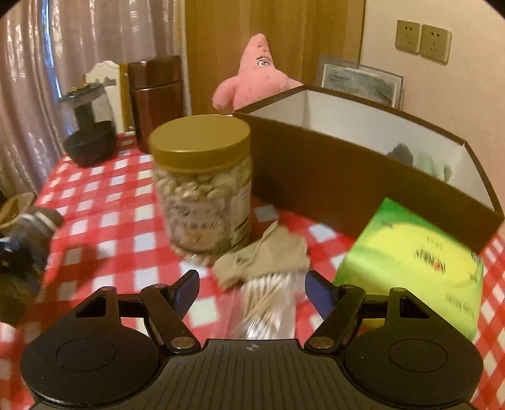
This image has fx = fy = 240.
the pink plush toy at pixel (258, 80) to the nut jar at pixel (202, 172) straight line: 346 mm
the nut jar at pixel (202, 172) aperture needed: 89 mm
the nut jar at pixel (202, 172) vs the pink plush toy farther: the pink plush toy
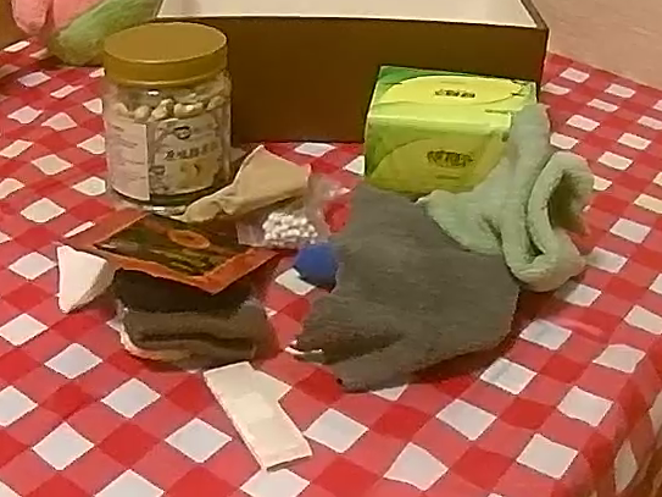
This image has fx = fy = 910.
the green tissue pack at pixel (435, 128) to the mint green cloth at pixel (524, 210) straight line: 127 mm
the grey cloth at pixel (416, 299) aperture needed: 112 mm
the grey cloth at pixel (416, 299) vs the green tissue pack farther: the green tissue pack
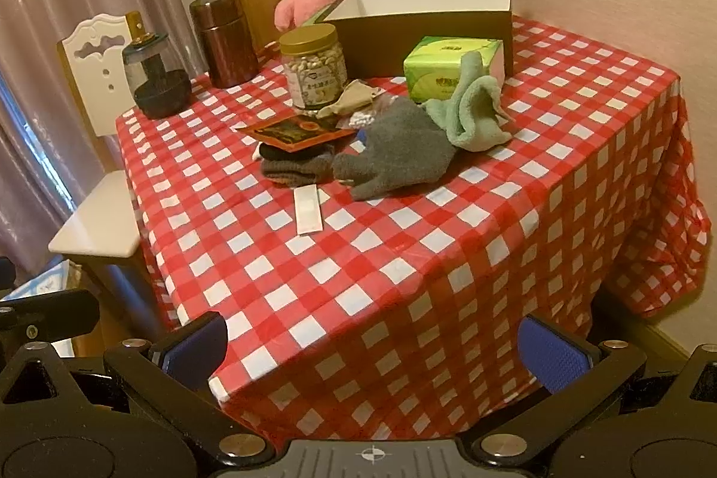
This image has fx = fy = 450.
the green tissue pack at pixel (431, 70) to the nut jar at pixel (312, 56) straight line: 182 mm
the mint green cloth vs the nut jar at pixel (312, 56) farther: the nut jar
